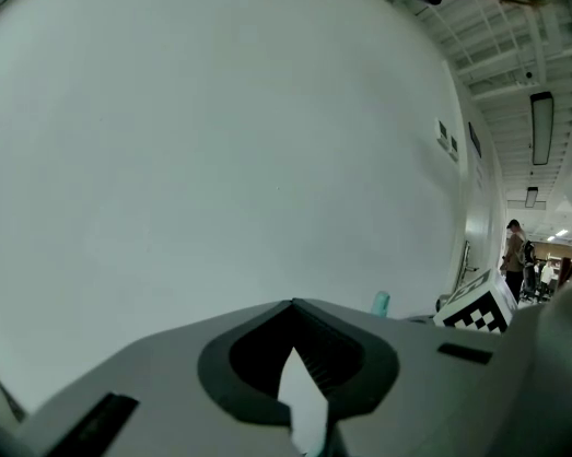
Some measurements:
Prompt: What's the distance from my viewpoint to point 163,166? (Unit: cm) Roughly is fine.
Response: roughly 18 cm

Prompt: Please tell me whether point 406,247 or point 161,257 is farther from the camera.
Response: point 406,247

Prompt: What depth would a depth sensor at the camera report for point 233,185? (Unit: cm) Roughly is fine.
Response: roughly 22 cm

